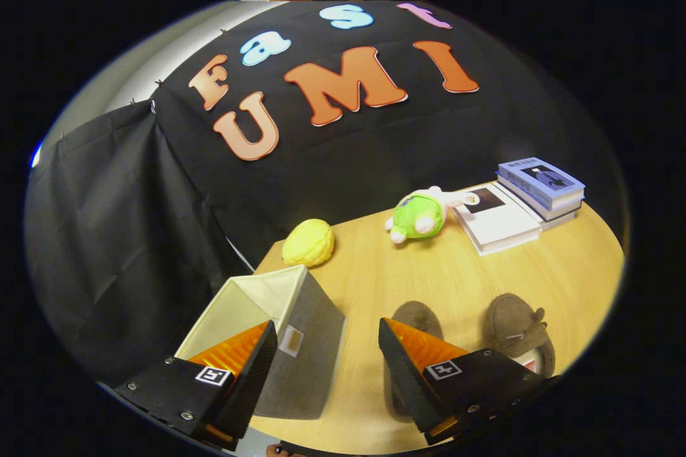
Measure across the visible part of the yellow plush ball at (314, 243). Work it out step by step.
Physical size ≈ 13.6 cm
Edges: (284, 240), (334, 245)
Apparent size = √((334 − 284)² + (245 − 240)²) = 50 px
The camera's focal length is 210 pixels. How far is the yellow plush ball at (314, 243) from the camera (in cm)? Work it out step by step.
Distance from the camera = focal length × physical size ÷ apparent size = 210 × 13.6 ÷ 50 = 57.1 cm
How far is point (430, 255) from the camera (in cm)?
40.5
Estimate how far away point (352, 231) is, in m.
0.641
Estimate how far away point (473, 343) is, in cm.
20.5
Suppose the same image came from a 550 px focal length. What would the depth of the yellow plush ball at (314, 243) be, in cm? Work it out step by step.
Distance from the camera = focal length × physical size ÷ apparent size = 550 × 13.6 ÷ 50 = 149.6 cm
